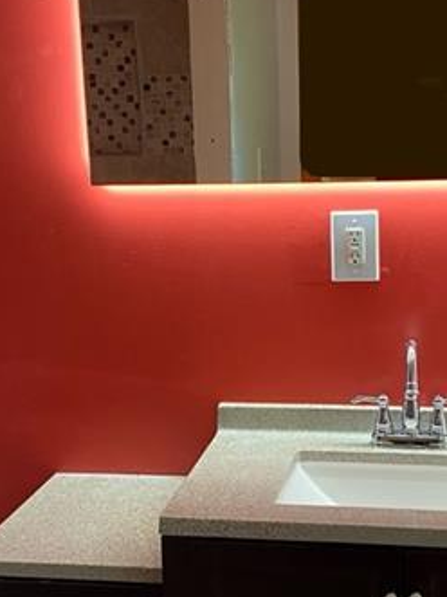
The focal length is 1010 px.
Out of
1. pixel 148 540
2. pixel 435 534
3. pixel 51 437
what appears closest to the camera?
pixel 435 534

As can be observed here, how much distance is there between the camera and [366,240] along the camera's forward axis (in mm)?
1982

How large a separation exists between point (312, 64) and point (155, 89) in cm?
31

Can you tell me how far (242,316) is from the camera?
207cm

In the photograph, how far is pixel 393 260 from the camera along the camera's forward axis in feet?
6.55

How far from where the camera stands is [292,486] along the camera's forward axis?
6.09ft

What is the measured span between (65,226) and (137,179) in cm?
19

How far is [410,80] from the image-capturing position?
1924mm

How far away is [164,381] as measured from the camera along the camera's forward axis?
83.5 inches

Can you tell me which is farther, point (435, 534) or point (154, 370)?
point (154, 370)

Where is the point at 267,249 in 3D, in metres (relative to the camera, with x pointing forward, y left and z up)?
(2.04, -0.09, 0.10)

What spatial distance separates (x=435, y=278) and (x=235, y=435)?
1.68ft

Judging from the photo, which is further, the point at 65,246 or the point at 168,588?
the point at 65,246

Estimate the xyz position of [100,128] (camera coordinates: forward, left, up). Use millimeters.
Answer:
(2047, 247, 339)

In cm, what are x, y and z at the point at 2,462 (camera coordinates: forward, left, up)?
(222, 48, -36)

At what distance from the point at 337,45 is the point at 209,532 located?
37.5 inches

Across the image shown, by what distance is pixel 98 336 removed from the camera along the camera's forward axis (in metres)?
2.14

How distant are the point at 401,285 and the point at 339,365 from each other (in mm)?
204

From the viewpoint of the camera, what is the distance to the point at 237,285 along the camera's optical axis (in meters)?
2.06

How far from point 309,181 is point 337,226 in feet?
0.34

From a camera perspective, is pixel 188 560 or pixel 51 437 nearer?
pixel 188 560

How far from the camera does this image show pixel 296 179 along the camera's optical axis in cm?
199

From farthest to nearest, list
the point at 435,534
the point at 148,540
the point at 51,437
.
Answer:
the point at 51,437, the point at 148,540, the point at 435,534
